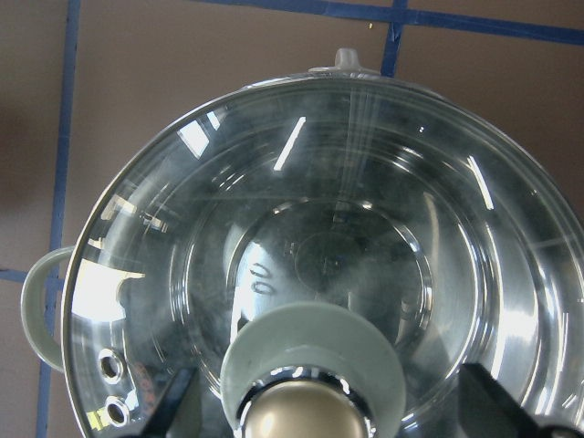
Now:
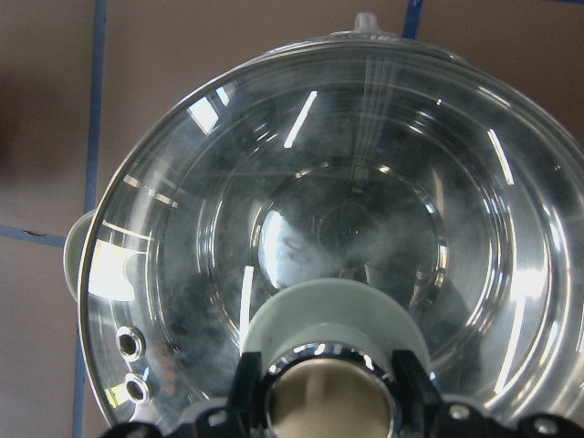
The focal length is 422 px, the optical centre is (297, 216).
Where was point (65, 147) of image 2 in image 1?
[31, 178]
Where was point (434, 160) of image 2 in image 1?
[414, 200]
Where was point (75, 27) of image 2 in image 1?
[44, 55]
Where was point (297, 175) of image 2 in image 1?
[276, 211]
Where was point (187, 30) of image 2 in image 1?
[161, 61]
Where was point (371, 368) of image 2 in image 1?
moved
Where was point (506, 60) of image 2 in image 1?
[484, 97]
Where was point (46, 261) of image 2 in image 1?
[7, 297]
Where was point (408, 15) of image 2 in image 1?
[386, 50]
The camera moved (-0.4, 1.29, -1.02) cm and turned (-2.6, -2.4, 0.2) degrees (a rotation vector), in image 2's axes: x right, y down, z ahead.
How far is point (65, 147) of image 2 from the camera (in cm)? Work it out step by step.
In image 1: (31, 178)
Lens distortion: small
Corrected for the turn = (31, 178) rotated by (2.6, 2.4, -0.2) degrees = (54, 161)
Shift in y = 161 - 147 = 14 px
Pixels from centre = 161 - 216 = -55 px
Depth = (focal length × move down - pixels from centre × move ahead) / shift = (422 × 1.29 - (-55) × (-1.02)) / 14 = (544.38 - 56.1) / 14 = 488.28 / 14 = 34.9 cm
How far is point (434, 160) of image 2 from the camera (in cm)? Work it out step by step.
In image 1: (414, 200)
Lens distortion: small
Corrected for the turn = (414, 200) rotated by (2.6, 2.4, -0.2) degrees = (434, 180)
Shift in y = 180 - 160 = 20 px
Pixels from centre = 180 - 216 = -36 px
Depth = (focal length × move down - pixels from centre × move ahead) / shift = (422 × 1.29 - (-36) × (-1.02)) / 20 = (544.38 - 36.72) / 20 = 507.66 / 20 = 25.4 cm
